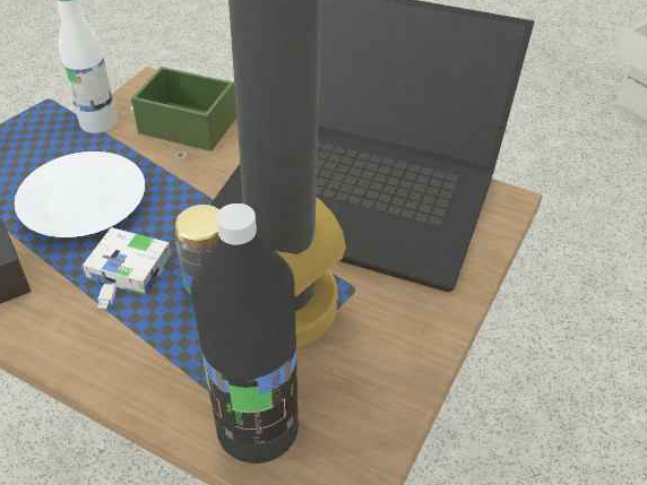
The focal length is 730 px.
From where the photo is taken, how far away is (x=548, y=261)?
6.710 feet

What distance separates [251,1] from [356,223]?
0.460 meters

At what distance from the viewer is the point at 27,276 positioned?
3.056 ft

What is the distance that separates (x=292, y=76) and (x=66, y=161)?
56.9 centimetres

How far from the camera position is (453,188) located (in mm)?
1037

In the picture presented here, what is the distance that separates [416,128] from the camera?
42.59 inches

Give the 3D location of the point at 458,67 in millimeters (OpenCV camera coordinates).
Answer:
(192, -250, 1052)

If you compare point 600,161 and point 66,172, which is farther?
point 600,161

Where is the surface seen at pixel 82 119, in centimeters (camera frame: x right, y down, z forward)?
(-37.5, -19.2, 112.7)

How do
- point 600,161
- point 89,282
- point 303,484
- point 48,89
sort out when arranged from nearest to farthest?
point 303,484 < point 89,282 < point 600,161 < point 48,89

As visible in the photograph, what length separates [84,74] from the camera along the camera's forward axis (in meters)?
1.064

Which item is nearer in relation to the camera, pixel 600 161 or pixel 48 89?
pixel 600 161

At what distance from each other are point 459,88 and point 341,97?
0.176 metres

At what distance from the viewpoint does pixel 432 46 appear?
3.471ft

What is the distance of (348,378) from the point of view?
2.727 ft

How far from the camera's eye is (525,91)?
8.590ft

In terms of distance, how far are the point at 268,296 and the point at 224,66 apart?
2.266 metres

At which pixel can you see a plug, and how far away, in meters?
(106,296), 0.895 meters
